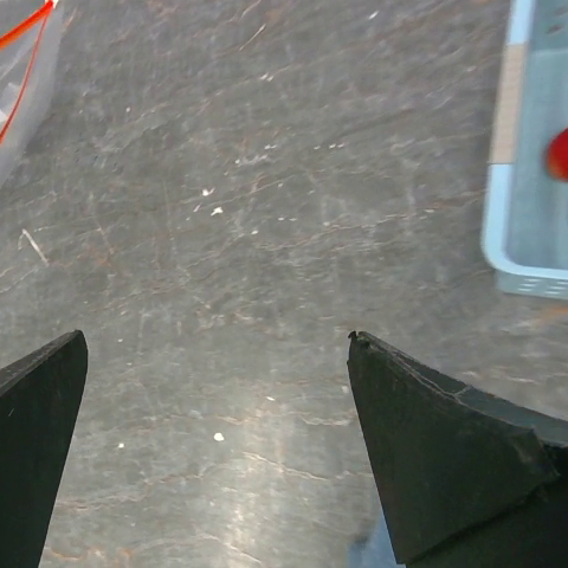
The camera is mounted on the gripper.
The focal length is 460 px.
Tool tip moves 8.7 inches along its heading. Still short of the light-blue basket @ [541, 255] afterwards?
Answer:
no
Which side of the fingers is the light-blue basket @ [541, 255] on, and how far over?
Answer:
8.7 inches to the right
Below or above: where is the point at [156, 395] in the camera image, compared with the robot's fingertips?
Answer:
below
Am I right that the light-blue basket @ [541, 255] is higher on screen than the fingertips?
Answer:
yes
